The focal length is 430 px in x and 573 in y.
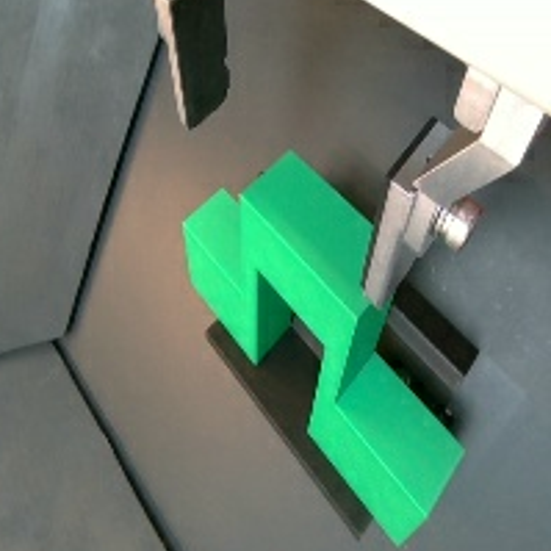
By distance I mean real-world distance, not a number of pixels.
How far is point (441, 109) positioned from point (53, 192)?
0.293 metres

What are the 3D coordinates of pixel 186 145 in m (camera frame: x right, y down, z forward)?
(-0.065, -0.071, 0.313)

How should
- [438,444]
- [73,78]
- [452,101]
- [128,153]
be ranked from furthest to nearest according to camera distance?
1. [128,153]
2. [73,78]
3. [452,101]
4. [438,444]

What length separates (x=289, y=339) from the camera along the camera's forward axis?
26.2 cm

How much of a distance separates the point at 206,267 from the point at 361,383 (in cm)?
9.7

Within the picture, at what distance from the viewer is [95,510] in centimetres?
34.1

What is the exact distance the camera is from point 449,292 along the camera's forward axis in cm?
22.5

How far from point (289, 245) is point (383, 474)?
88 millimetres

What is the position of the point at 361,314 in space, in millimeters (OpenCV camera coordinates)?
(30, 10, 153)

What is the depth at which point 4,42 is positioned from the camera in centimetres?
30.3

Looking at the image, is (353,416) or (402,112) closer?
(353,416)

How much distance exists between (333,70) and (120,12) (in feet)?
0.538

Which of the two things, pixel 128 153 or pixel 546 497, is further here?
pixel 128 153

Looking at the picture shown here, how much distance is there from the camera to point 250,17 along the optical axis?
0.280 m

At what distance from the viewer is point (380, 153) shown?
0.240m

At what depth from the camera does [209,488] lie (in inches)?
12.38

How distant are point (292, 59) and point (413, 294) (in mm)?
131

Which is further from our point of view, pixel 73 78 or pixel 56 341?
pixel 56 341

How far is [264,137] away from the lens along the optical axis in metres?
0.279

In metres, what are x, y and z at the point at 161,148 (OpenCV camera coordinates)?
(-0.086, -0.073, 0.325)

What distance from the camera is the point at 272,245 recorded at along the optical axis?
0.567ft

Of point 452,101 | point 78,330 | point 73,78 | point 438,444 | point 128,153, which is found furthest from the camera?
point 78,330

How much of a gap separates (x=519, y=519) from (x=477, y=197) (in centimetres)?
11.9
